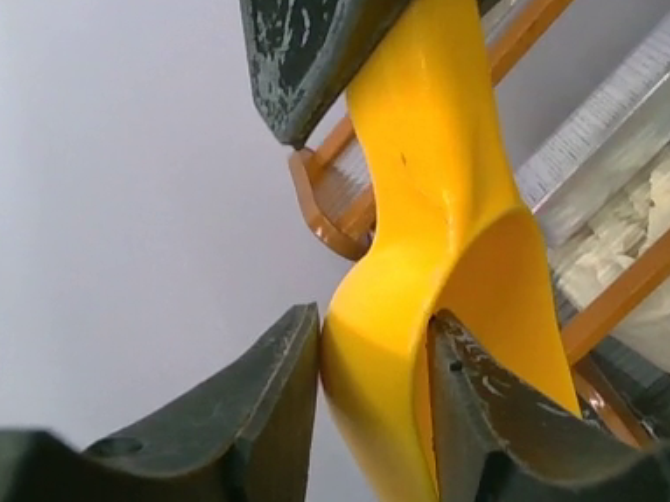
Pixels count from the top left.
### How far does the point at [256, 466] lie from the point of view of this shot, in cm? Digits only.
6.8

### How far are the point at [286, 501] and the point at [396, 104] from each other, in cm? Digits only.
6.9

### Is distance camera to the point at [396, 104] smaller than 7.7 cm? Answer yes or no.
no

